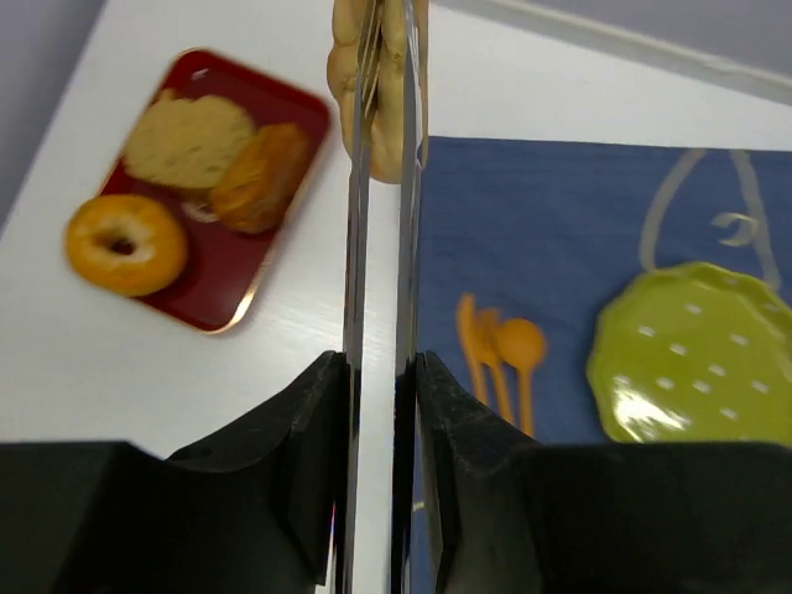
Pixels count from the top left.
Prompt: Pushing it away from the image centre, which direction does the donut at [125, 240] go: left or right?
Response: left

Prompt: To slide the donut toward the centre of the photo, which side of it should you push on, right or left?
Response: left

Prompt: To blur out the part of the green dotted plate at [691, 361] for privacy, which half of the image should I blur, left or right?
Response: right

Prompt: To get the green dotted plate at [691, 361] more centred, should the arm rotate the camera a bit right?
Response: yes

